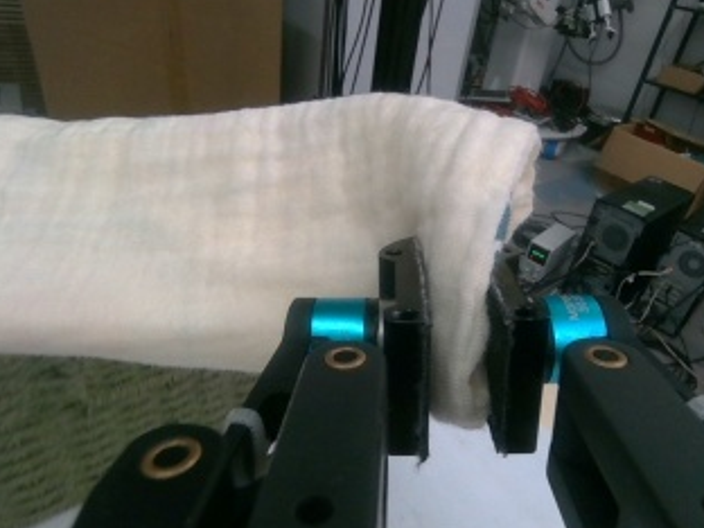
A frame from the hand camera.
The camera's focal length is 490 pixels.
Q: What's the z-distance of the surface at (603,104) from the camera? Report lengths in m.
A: The camera is 2.942 m from the surface at (603,104).
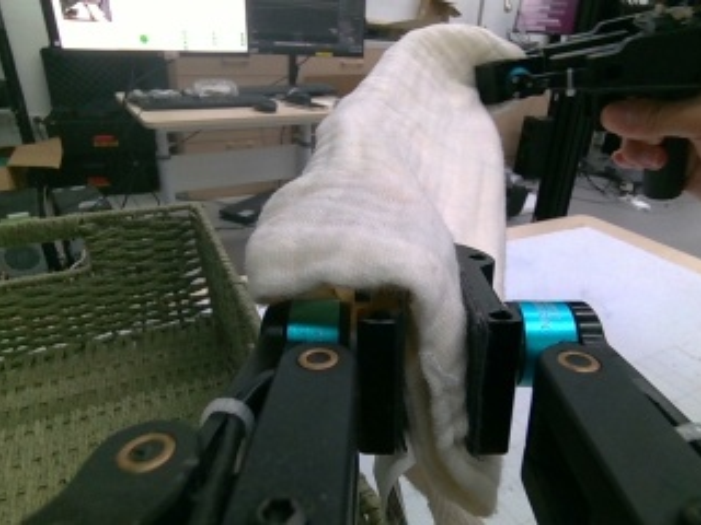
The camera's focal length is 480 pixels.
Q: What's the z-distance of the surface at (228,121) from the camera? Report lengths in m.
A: The camera is 1.456 m from the surface at (228,121).
